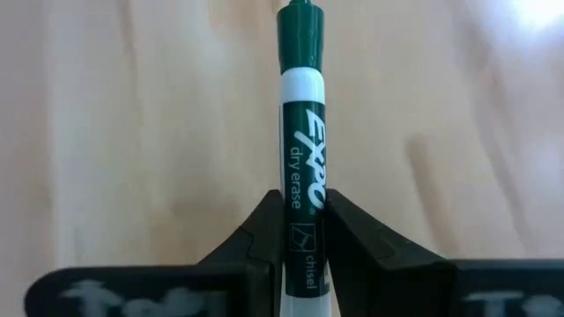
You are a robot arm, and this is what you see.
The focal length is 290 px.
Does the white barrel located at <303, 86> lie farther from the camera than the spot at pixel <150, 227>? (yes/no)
No.
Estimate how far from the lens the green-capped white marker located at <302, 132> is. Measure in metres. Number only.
0.092
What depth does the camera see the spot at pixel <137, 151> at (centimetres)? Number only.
14.1
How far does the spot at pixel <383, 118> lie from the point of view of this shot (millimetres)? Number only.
146
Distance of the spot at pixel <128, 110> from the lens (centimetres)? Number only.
14.6
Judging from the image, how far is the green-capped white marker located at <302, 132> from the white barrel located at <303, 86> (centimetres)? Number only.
1.5
